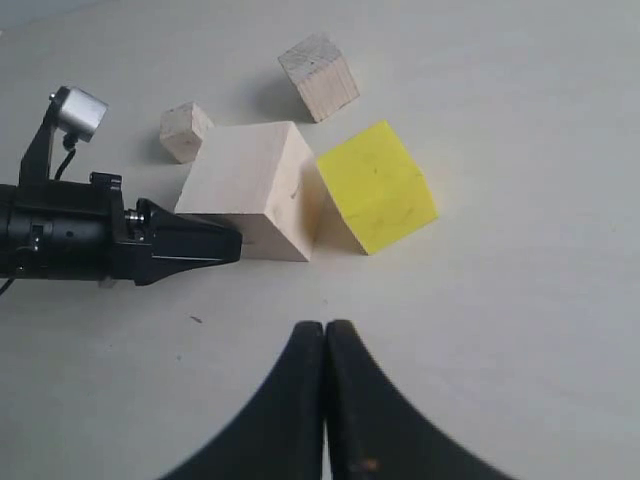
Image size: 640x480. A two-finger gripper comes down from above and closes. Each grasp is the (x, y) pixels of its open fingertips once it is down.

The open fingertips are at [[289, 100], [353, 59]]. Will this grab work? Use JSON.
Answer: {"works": true}

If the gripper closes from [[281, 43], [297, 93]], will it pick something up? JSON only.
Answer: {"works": false, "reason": "finger_hits_object"}

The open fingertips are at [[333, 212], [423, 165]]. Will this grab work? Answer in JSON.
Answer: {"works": true}

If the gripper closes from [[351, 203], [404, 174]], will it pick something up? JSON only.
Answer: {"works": false, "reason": "too_narrow"}

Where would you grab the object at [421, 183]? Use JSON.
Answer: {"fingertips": [[329, 216], [426, 160]]}

